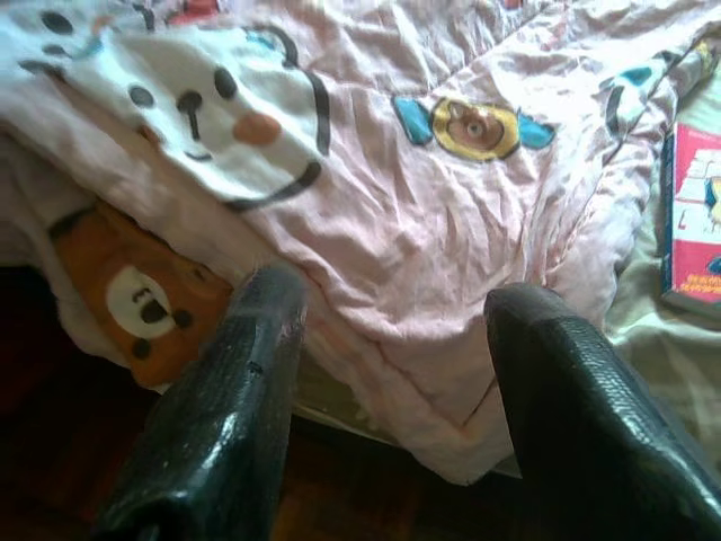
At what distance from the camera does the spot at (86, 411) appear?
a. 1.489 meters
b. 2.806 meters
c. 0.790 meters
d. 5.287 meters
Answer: c.
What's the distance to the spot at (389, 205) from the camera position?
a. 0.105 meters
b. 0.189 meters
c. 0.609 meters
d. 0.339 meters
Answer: d.
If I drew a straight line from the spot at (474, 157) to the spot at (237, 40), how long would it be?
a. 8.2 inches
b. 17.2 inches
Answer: a.
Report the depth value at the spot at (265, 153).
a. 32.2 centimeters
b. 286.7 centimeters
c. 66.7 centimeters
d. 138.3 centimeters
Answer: a.
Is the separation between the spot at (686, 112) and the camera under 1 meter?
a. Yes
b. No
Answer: a.
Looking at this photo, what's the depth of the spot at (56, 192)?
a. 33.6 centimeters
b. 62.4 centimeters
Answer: a.
